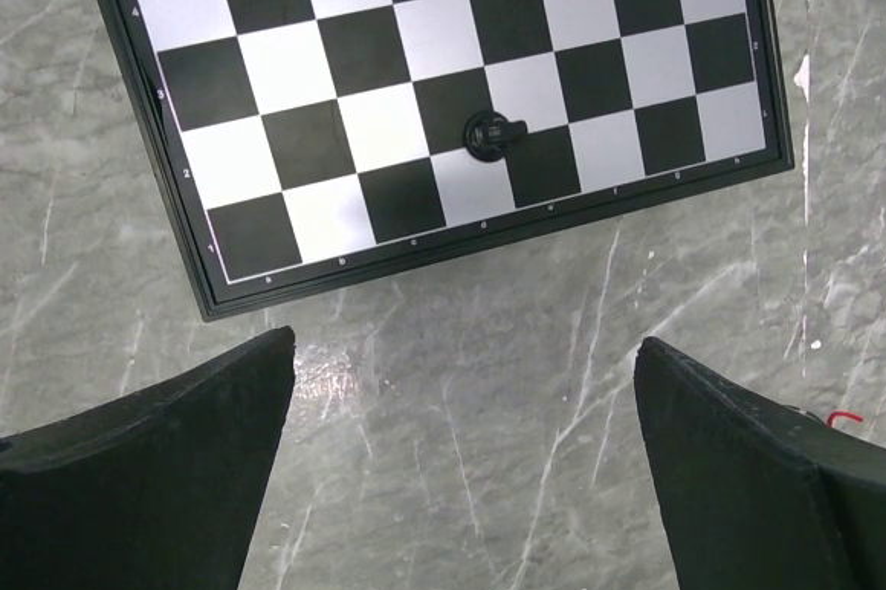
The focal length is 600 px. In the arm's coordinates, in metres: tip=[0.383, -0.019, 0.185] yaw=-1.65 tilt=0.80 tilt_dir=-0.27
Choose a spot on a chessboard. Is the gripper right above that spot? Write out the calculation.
Chessboard: at (307, 100)
Going straight down, the gripper lands at: (414, 273)
Gap right in the image ~ -0.051 m
Gap up in the image ~ 0.083 m
Image right, in the arm's axes = (cos(yaw), sin(yaw)) = (cos(-1.65), sin(-1.65)) = (-0.079, -0.997)
Image up, in the arm's axes = (-sin(yaw), cos(yaw)) = (0.997, -0.079)
Move = gap right * image right + gap up * image up = -0.051 * (-0.079, -0.997) + 0.083 * (0.997, -0.079) = (0.087, 0.044) m
Goal = tip + move = (0.383, -0.019) + (0.087, 0.044) = (0.470, 0.025) m
Length of the move = sqrt(0.087**2 + 0.044**2) = 0.097 m
Lined up (within 0.02 m)? 0.097 >= 0.02, so no
